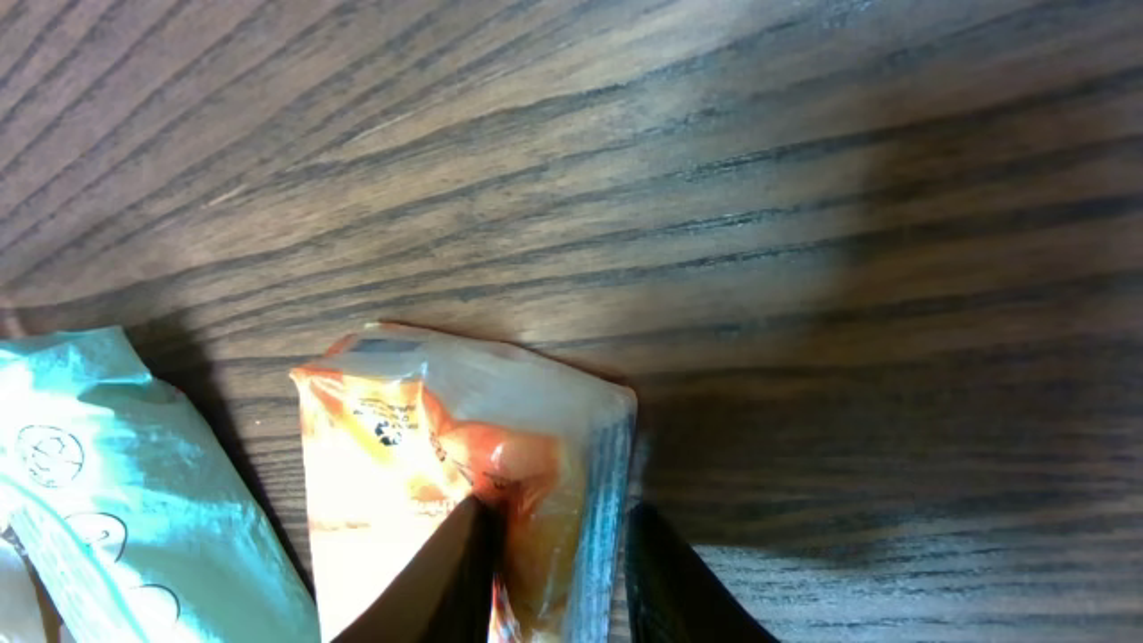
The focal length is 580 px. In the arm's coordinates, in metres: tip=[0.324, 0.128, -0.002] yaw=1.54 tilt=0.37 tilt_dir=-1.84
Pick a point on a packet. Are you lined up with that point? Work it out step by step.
Packet: pixel (450, 418)
Going straight down, the gripper lands at: (565, 531)
Gap right in the image: about -0.017 m
Gap up in the image: about 0.020 m
Image right, in the arm's axes = (cos(yaw), sin(yaw)) = (cos(1.54), sin(1.54)) = (0.031, 1.000)
Image up, in the arm's axes = (-sin(yaw), cos(yaw)) = (-1.000, 0.031)
Move = gap right * image right + gap up * image up = -0.017 * (0.031, 1.000) + 0.020 * (-1.000, 0.031) = (-0.021, -0.016) m
New position = tip + move = (0.324, 0.128) + (-0.021, -0.016) = (0.303, 0.112) m
Length of the move = sqrt((-0.021)^2 + (-0.016)^2) = 0.026 m
Lined up (within 0.02 m)? 0.026 >= 0.02, so no
